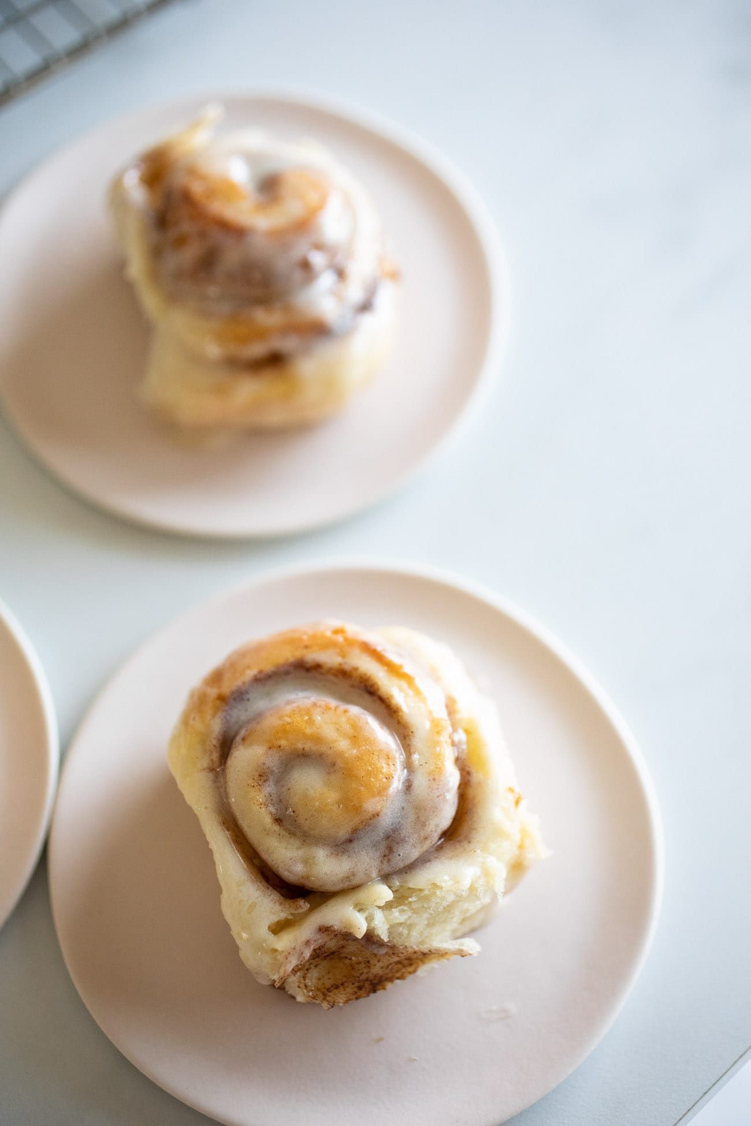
**Could you tell me whether the glazed cinnamon roll at x=352, y=804 would fit into a gap 17 cm wide?**
yes

